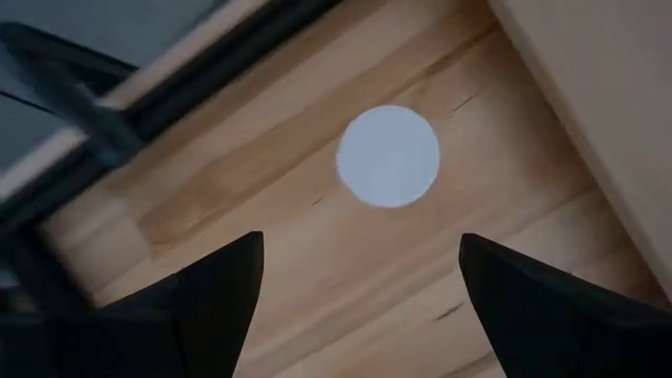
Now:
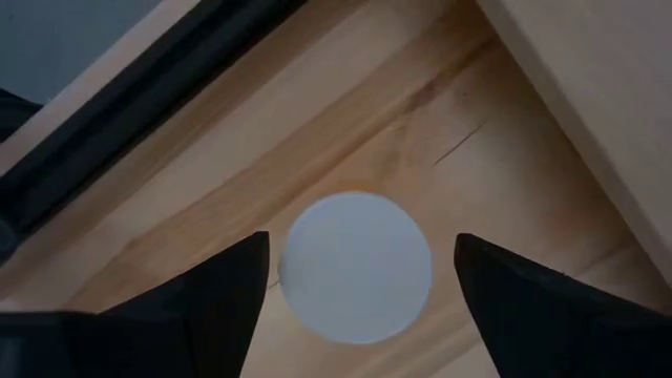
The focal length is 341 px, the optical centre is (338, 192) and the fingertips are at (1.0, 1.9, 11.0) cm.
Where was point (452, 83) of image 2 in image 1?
[462, 57]
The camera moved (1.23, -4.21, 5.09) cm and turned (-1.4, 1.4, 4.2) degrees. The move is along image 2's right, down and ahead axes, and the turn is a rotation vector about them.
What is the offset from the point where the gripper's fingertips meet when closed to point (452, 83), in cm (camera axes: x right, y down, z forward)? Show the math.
Same point in image 1: (462, 57)
Lens distortion: small
With the camera's turn undone = (462, 57) rotated by (1.4, -1.4, -4.2) degrees = (443, 40)
Shift in y = 40 − 83 = -43 px
Pixels from centre = 40 − 192 = -152 px
Depth = (focal length × move down − pixels from centre × move ahead) ÷ shift = (341 × (-4.21) − (-152) × 5.09) ÷ (-43) = (-1435.61 − (-773.68)) ÷ (-43) = -661.93 ÷ (-43) = 15.4 cm
Right of the camera = (x − centre x) × depth ÷ focal length = (452 − 338) × 15.4 ÷ 341 = 5.1 cm
Down from the camera = (y − centre y) × depth ÷ focal length = (83 − 192) × 15.4 ÷ 341 = -4.9 cm
From the fingertips = (right, down, depth) − fingertips = (5.1, -4.9, 15.4) − (1.0, 1.9, 11.0) = (4.1, -6.8, 4.4) cm
Would closing now pinch that exact spot? no
